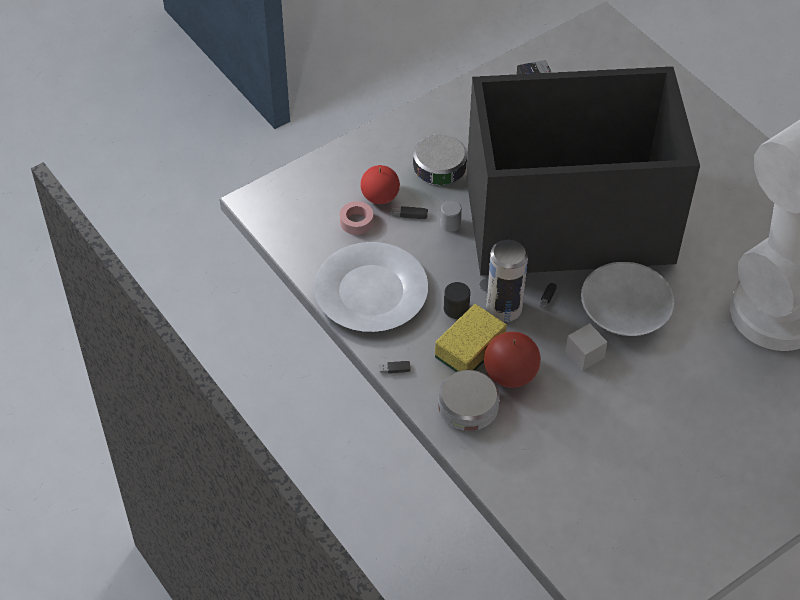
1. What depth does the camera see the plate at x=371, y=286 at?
226 centimeters
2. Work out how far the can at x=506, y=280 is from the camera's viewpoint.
214 centimeters
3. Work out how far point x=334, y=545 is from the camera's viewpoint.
174 centimeters
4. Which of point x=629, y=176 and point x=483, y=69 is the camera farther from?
Point x=483, y=69
